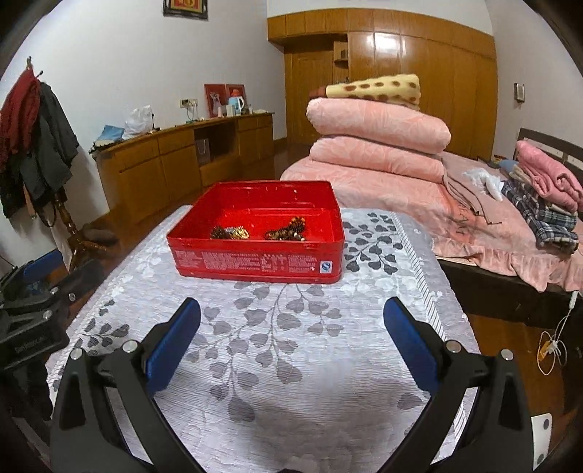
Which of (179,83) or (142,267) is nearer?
(142,267)

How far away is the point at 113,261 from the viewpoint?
1119 millimetres

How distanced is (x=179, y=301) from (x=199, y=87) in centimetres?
255.3

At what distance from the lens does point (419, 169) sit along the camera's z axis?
804 mm

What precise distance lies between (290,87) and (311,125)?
32.62 inches

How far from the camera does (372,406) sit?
0.152 meters

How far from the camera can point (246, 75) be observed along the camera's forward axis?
2.465m

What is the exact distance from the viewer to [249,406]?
159 mm

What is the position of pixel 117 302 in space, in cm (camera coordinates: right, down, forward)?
(-26.4, 9.6, 25.0)

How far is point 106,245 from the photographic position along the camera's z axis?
1204 millimetres

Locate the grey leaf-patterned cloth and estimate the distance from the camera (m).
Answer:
[291,327], 0.239 m

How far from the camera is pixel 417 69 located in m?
2.030

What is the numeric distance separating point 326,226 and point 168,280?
29.3cm

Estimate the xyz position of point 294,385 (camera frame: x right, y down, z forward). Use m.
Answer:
(0.002, 0.138, 0.179)

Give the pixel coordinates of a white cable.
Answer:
[553,342]

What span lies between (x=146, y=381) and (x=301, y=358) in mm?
177

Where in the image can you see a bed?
[491,229]

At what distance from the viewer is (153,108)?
1523 mm

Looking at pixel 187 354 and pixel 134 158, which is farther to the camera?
pixel 134 158

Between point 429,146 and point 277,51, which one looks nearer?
point 429,146

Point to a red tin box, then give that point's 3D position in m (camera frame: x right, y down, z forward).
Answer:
(255,265), at (-0.047, 0.035, 0.284)
